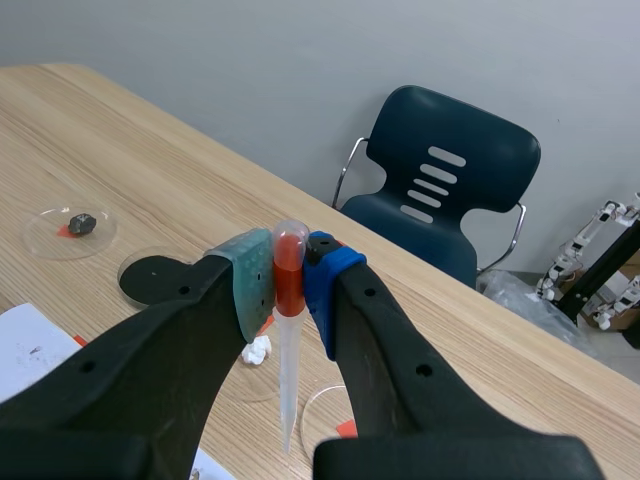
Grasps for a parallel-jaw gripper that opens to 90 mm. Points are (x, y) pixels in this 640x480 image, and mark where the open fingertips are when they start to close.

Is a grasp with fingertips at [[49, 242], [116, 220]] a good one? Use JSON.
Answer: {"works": true}

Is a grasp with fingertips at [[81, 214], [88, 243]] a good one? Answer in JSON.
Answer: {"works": true}

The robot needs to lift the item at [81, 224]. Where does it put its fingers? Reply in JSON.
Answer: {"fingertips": [[76, 212], [90, 245]]}

